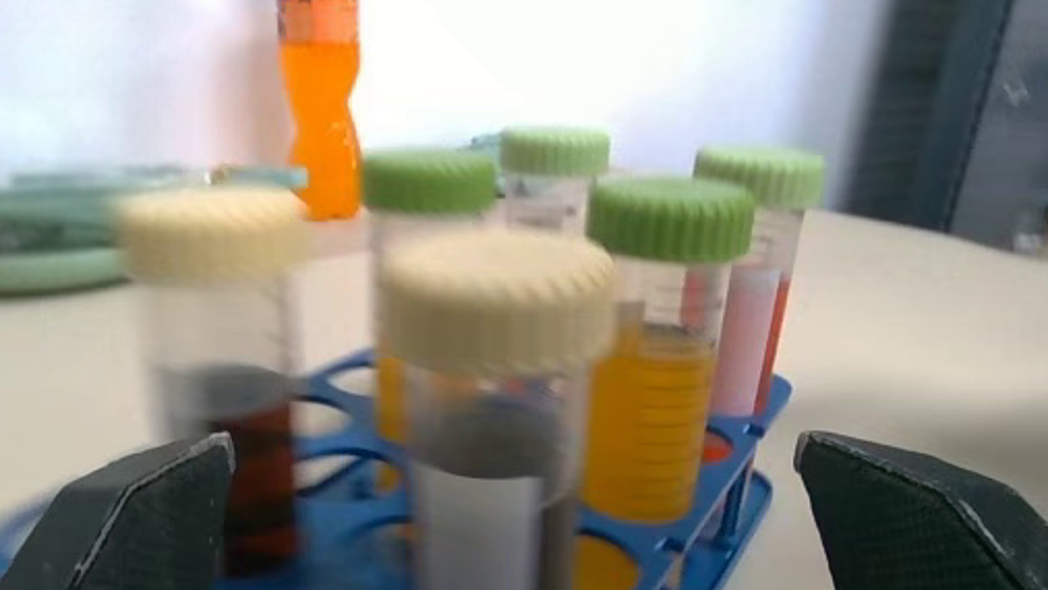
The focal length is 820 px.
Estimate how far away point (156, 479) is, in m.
0.08
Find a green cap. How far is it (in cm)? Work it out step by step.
Location: (649, 216)
Edges: (588, 209), (751, 227)
Span in the image = √((751 - 588)² + (227 - 209)²) = 164 px
True span ≈ 3.5 cm
Depth = focal length × true span / span in the image = 820 × 3.5 / 164 = 17.5 cm
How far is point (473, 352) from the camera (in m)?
0.12
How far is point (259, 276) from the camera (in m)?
0.15
